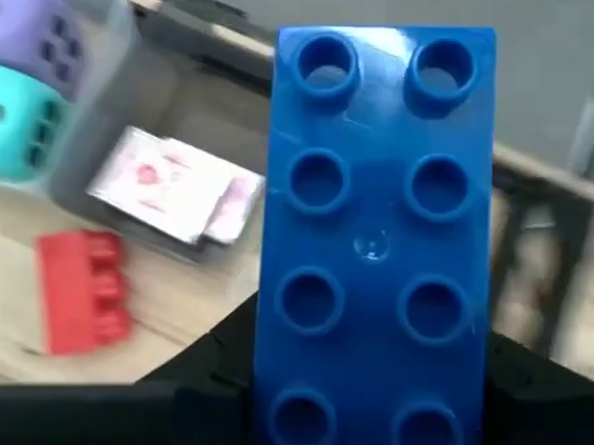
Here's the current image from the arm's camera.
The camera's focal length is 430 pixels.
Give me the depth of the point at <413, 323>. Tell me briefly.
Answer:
The point at <413, 323> appears at a camera distance of 2.4 in.
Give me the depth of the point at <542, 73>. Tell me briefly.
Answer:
The point at <542, 73> appears at a camera distance of 58.3 in.
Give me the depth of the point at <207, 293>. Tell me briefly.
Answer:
The point at <207, 293> appears at a camera distance of 14.7 in.
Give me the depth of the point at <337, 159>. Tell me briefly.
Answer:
The point at <337, 159> appears at a camera distance of 2.4 in.
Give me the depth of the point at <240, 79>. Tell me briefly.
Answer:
The point at <240, 79> appears at a camera distance of 16.3 in.
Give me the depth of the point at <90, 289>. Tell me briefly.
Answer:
The point at <90, 289> appears at a camera distance of 13.2 in.
